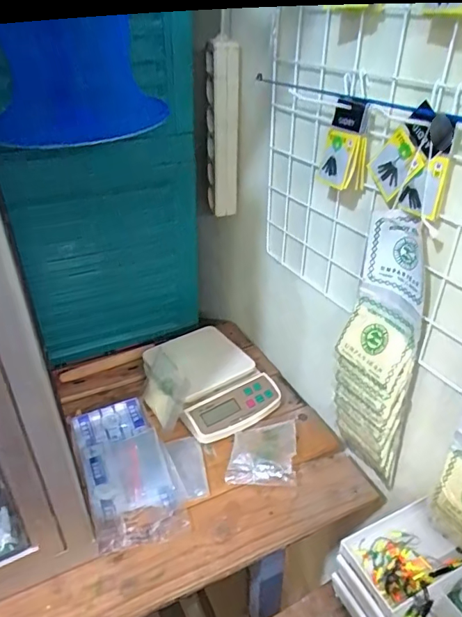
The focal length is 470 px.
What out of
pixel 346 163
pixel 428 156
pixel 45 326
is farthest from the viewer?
pixel 45 326

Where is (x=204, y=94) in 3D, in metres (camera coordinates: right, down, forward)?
(-0.037, -0.297, 0.654)

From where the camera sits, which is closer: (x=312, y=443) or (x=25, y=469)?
(x=25, y=469)

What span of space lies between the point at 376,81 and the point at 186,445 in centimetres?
52.5

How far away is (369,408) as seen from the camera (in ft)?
1.890

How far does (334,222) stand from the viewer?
1.982 ft

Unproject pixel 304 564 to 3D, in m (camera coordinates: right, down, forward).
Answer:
(0.162, 0.563, 1.038)

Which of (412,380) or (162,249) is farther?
(162,249)

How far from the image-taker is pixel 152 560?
22.02 inches

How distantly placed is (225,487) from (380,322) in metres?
0.304

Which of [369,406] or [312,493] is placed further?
[312,493]

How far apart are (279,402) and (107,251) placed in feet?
1.311

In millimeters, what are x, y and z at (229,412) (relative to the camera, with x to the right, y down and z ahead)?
(-2, 162, 734)

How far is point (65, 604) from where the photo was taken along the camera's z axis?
52.1cm

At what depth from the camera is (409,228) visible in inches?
19.54

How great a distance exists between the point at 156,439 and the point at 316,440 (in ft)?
0.781

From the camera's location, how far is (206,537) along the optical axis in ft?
1.917

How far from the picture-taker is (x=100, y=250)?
2.732ft

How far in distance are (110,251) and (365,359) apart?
0.497m

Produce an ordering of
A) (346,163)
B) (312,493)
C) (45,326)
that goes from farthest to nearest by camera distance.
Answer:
1. (45,326)
2. (312,493)
3. (346,163)

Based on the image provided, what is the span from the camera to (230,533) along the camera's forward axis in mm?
587

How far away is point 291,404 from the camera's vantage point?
0.757 meters

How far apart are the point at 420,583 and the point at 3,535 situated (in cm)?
46.6
